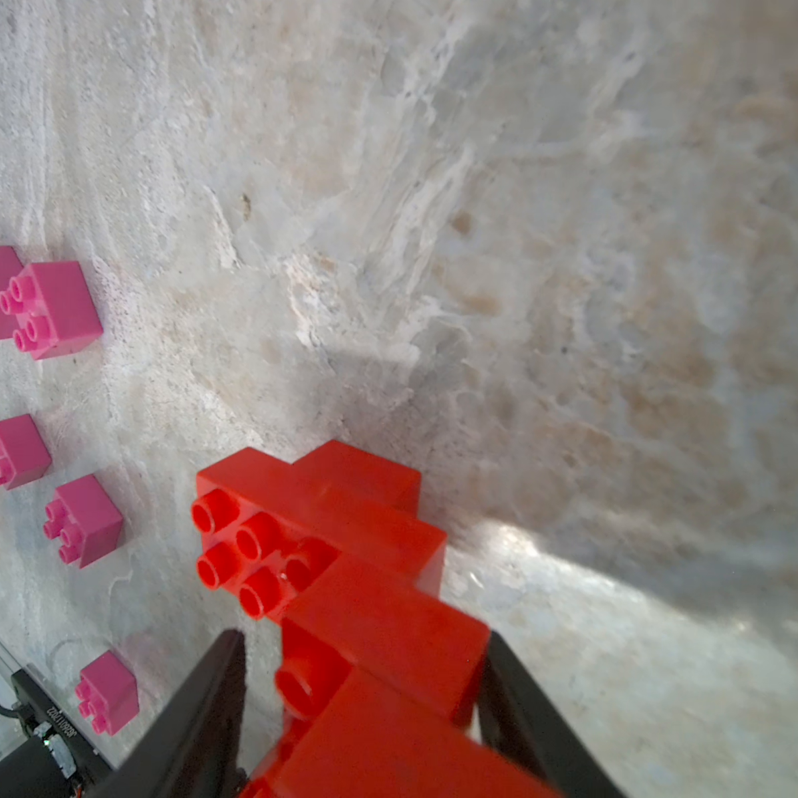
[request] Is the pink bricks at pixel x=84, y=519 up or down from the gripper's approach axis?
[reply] down
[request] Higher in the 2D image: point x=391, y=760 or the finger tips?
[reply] The finger tips.
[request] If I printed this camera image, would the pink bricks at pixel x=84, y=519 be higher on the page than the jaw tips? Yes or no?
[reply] Yes.
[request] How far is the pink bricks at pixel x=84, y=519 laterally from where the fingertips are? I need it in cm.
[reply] left by 14.4
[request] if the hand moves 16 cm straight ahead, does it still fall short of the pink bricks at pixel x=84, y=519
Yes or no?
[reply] No.
